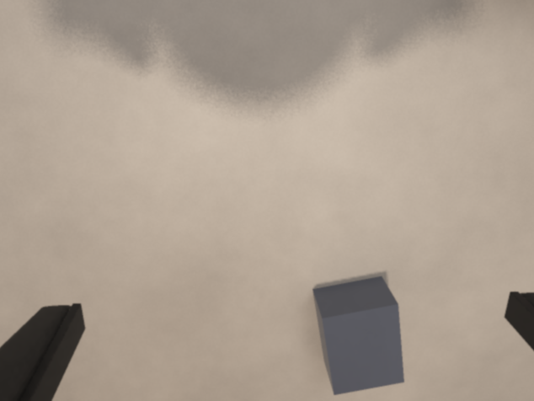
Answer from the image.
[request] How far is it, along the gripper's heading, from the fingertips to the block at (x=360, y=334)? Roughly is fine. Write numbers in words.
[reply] one hundred three millimetres
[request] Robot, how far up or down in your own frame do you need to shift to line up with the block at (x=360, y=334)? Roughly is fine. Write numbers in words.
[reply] ninety-five millimetres down
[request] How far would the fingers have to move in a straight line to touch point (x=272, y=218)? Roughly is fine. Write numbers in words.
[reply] one hundred thirty-two millimetres
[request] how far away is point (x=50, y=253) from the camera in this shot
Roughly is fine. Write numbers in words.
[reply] two hundred fourteen millimetres
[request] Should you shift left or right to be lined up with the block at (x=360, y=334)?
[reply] right
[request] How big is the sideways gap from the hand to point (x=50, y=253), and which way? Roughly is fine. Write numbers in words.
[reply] one hundred millimetres left
